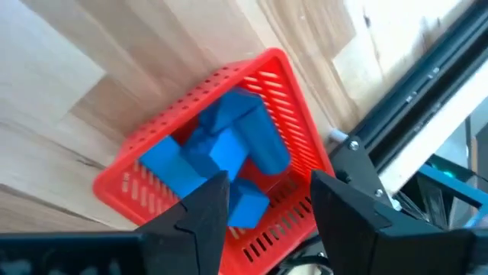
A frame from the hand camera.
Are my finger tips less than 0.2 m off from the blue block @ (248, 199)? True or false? True
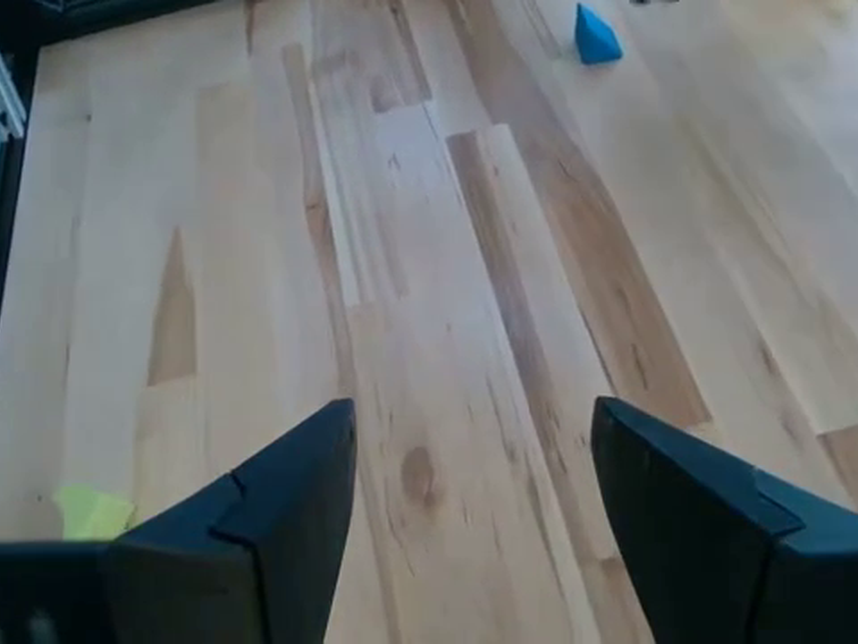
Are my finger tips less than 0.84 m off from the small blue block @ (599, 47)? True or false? True
